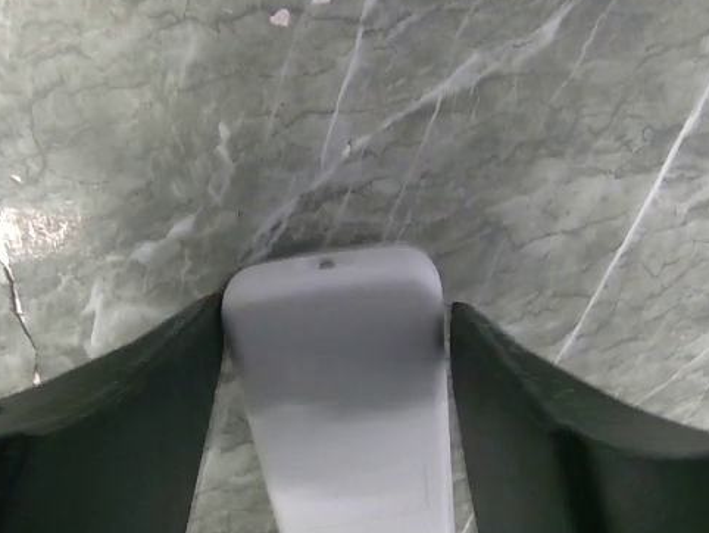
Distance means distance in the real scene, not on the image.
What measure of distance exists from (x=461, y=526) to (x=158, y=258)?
0.153 meters

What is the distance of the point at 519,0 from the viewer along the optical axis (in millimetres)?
142

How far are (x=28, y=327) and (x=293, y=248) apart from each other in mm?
69

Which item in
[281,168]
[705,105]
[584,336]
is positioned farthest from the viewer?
[584,336]

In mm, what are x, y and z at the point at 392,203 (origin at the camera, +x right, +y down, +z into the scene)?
(10, -17, 157)

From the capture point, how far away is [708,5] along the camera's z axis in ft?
0.513

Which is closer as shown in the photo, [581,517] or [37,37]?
[581,517]

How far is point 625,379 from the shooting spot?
0.210 metres

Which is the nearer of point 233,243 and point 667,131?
point 233,243

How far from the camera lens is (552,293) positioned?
0.184 metres

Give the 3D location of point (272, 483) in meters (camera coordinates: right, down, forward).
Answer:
(-0.023, 0.060, 0.162)

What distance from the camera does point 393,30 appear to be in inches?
5.41

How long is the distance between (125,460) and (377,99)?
99 millimetres

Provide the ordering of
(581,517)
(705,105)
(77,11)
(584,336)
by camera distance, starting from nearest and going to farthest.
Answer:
(581,517)
(77,11)
(705,105)
(584,336)

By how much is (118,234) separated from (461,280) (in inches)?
3.78

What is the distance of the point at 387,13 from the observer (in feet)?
0.445

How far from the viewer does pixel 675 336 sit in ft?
0.681

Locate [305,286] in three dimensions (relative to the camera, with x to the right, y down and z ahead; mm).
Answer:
(-11, 5, 136)

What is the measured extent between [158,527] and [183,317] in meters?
0.042

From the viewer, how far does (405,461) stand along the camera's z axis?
0.529 ft

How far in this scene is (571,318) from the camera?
0.626ft

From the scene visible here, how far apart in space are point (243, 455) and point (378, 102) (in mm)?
113

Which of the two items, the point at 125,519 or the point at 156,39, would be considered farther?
the point at 156,39
